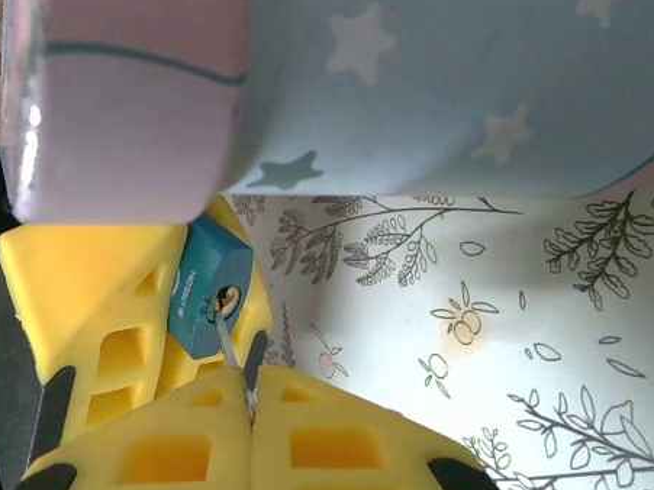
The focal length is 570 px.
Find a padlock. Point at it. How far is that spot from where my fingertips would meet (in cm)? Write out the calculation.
Where the fingertips would meet: at (250, 395), depth: about 9.3 cm
Padlock: at (215, 270), depth: about 10.4 cm
Ahead = object depth - fingertip depth = 10.4 - 9.3 = 1.1 cm
Right of the fingertips: about -0.6 cm
Down from the fingertips: about -1.9 cm
Straight-line distance = sqrt(ahead^2 + right^2 + down^2) = sqrt(1.1^2 + (-0.6)^2 + (-1.9)^2) = 2.3 cm
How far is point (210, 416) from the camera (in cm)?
7.4
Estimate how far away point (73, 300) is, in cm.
10.4
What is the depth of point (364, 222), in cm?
15.0
